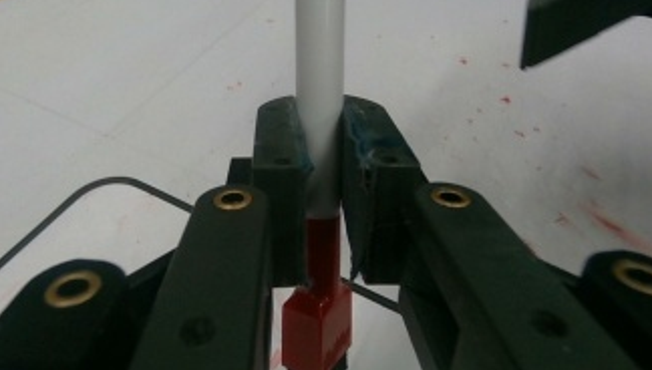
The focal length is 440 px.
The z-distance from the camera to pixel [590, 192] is 21.4 cm.
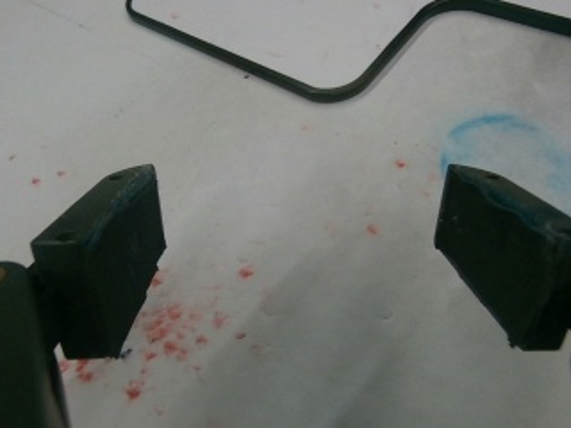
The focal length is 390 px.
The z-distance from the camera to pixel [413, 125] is 15.2 cm.
